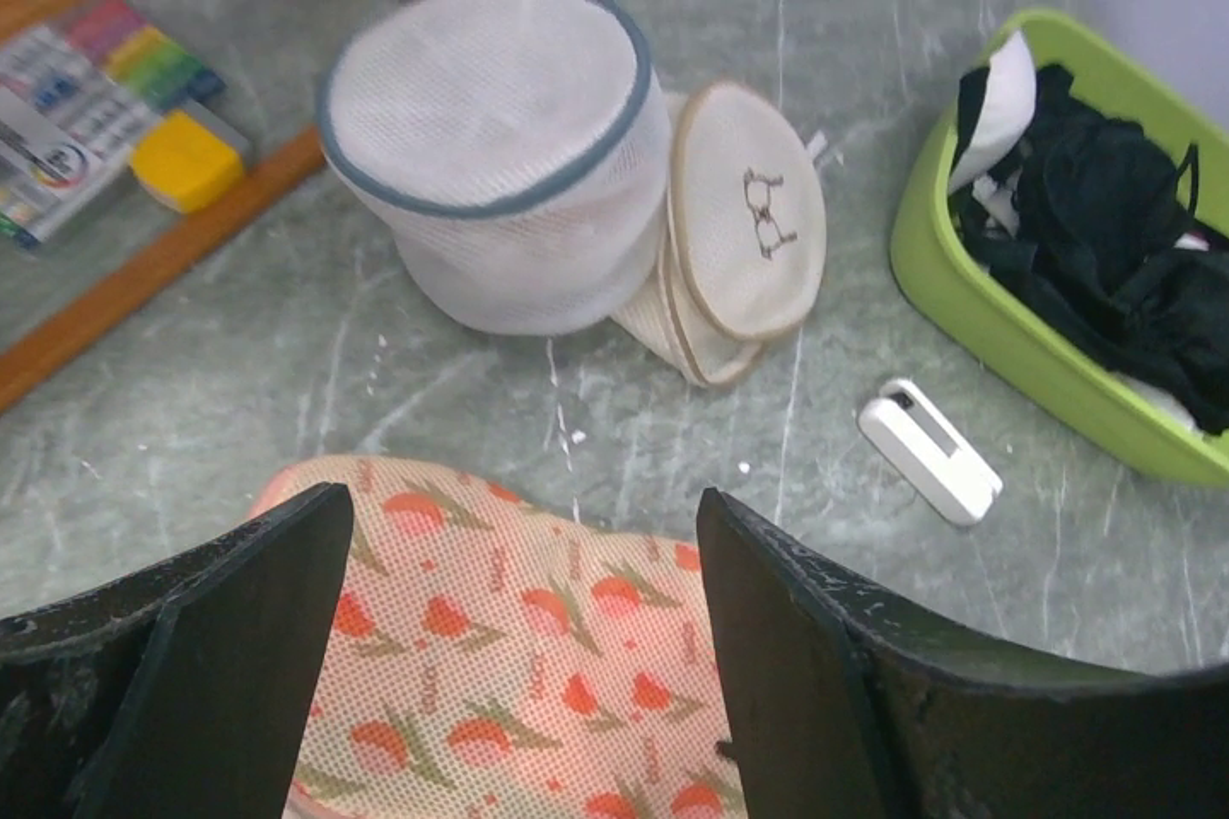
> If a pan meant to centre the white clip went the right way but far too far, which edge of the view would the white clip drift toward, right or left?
left
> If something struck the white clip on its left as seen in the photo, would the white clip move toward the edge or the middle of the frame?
the edge
